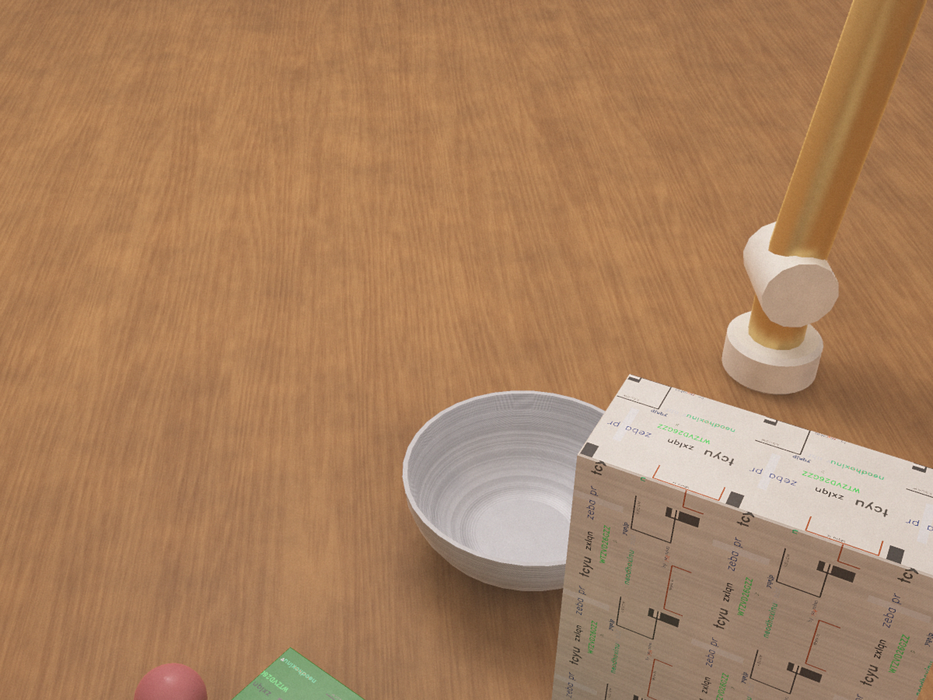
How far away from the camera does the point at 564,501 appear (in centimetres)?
77.8

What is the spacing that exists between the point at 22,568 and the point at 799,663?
1.604 feet

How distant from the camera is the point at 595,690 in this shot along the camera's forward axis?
0.578 meters

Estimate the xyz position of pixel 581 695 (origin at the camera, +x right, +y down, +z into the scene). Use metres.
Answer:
(0.060, 0.179, 0.585)

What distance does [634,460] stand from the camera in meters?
0.492

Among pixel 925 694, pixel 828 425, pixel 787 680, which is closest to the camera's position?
pixel 787 680

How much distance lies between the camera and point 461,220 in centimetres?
109.0

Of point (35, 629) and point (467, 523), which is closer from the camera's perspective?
point (35, 629)

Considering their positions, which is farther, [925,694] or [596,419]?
[596,419]

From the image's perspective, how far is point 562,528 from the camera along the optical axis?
2.494 feet

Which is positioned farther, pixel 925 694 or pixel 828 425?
pixel 828 425

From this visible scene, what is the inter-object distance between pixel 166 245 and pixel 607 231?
1.353ft

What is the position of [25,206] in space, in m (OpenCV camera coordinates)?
(-0.427, -0.139, 1.095)

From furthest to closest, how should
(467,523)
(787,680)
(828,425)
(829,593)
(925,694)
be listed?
(828,425) → (467,523) → (925,694) → (787,680) → (829,593)

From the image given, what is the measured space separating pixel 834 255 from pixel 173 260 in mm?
607

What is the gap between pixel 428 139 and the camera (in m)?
1.226

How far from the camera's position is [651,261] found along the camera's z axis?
1.037 meters

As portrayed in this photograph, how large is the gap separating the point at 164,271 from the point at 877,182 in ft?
2.356

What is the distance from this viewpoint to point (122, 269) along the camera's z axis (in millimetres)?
1010

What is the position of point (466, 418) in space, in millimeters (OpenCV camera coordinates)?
(0, 47, 780)

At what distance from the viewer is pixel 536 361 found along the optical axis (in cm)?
91.4

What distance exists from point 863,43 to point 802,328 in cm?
22.7

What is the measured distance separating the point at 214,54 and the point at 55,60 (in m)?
0.190
